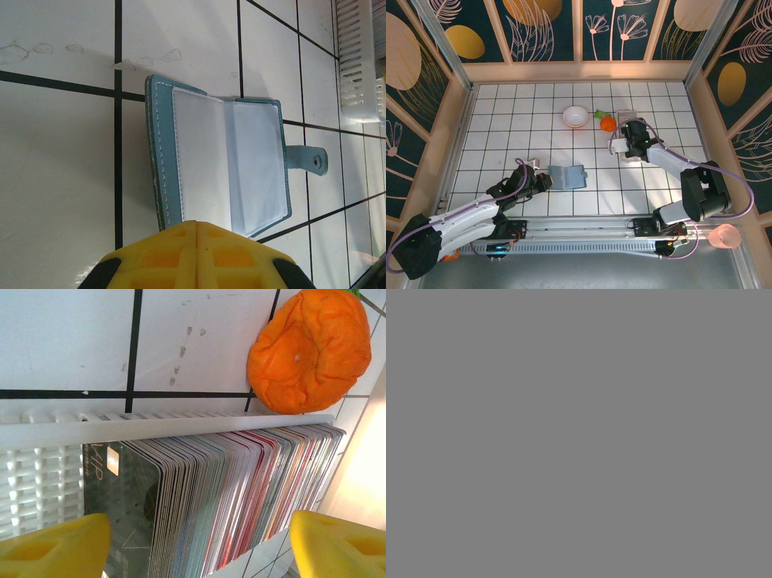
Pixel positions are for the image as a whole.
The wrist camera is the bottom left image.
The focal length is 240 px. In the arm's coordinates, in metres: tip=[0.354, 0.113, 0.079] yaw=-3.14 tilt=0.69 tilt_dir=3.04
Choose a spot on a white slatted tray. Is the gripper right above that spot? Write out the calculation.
White slatted tray: at (36, 470)
Spot straight below the gripper: (185, 512)
Gap right in the picture: about -0.042 m
Gap up in the picture: about 0.009 m
Picture right, in the arm's axes = (cos(yaw), sin(yaw)) = (cos(-3.14), sin(-3.14)) = (-1.000, -0.002)
Picture up, in the arm's axes = (-sin(yaw), cos(yaw)) = (0.002, -1.000)
Move = gap right * picture right + gap up * picture up = -0.042 * (-1.000, -0.002) + 0.009 * (0.002, -1.000) = (0.042, -0.009) m
New position = tip + move = (0.354, 0.113) + (0.042, -0.009) = (0.396, 0.104) m
Length of the move = sqrt(0.042^2 + (-0.009)^2) = 0.043 m
Lined up (within 0.02 m)? 0.043 >= 0.02, so no
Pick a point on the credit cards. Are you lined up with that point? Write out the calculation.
Credit cards: at (241, 487)
Spot straight below the gripper: (185, 512)
Gap right in the picture: about 0.035 m
Gap up in the picture: about -0.007 m, ignoring height (the point only appears above the landing spot because of the viewpoint)
Picture right, in the arm's axes = (cos(yaw), sin(yaw)) = (cos(-3.14), sin(-3.14)) = (-1.000, -0.002)
Picture up, in the arm's axes = (-sin(yaw), cos(yaw)) = (0.002, -1.000)
Move = gap right * picture right + gap up * picture up = 0.035 * (-1.000, -0.002) + (-0.007) * (0.002, -1.000) = (-0.035, 0.007) m
New position = tip + move = (0.354, 0.113) + (-0.035, 0.007) = (0.319, 0.120) m
Length of the move = sqrt((-0.035)^2 + 0.007^2) = 0.036 m
Lined up (within 0.02 m)? 0.036 >= 0.02, so no
